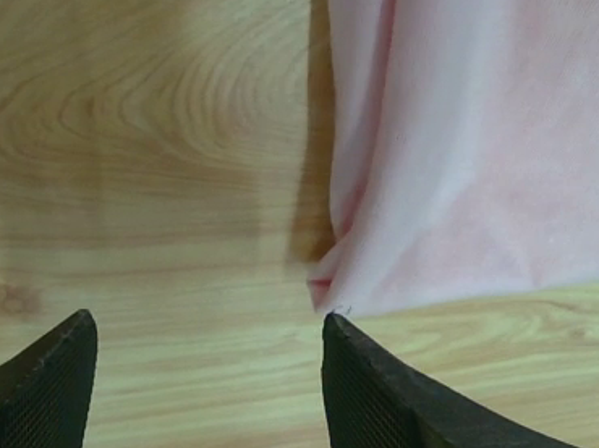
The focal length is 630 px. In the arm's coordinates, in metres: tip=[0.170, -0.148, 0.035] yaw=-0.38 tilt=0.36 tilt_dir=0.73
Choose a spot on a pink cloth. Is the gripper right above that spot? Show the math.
Pink cloth: at (526, 0)
Spot straight below the gripper: (190, 269)
Offset right in the image ~ 0.080 m
Offset up in the image ~ 0.069 m
Image right, in the arm's axes = (cos(yaw), sin(yaw)) = (cos(-0.38), sin(-0.38)) = (0.929, -0.371)
Image up, in the arm's axes = (-sin(yaw), cos(yaw)) = (0.371, 0.929)
Move = offset right * image right + offset up * image up = 0.080 * (0.929, -0.371) + 0.069 * (0.371, 0.929) = (0.100, 0.034) m
Target = tip + move = (0.170, -0.148) + (0.100, 0.034) = (0.270, -0.114) m
Length of the move = sqrt(0.100**2 + 0.034**2) = 0.106 m
Lined up (within 0.02 m)? 0.106 >= 0.02, so no
